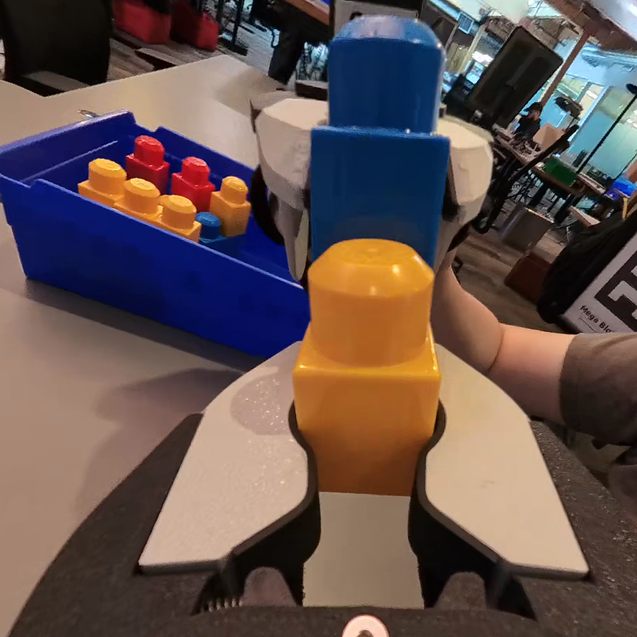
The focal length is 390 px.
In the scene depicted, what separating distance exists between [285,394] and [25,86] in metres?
1.169

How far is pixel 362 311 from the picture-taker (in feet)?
0.244

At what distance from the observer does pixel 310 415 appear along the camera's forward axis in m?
0.085

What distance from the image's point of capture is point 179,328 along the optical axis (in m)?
0.396

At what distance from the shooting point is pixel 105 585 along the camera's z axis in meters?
0.058

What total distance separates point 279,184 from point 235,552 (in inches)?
3.58

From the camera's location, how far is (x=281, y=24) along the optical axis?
184.6 cm

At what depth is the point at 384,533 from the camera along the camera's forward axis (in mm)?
287

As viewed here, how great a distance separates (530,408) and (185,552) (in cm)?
43.6

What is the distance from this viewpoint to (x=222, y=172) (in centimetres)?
50.3

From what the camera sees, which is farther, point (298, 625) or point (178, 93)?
point (178, 93)

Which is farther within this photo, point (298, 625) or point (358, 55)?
point (358, 55)

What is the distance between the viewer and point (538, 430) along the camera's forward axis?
0.081m

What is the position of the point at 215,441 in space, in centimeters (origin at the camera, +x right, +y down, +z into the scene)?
(-2.2, 2.8, 8.6)

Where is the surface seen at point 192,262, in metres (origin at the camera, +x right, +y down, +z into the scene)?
(-0.097, -0.040, 0.338)

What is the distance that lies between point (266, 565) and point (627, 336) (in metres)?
0.434

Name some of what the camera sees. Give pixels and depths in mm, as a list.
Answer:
- yellow two-stud block [367, 389]: 79 mm
- table [34, 389]: 298 mm
- blue block [380, 190]: 96 mm
- blue bin [149, 255]: 342 mm
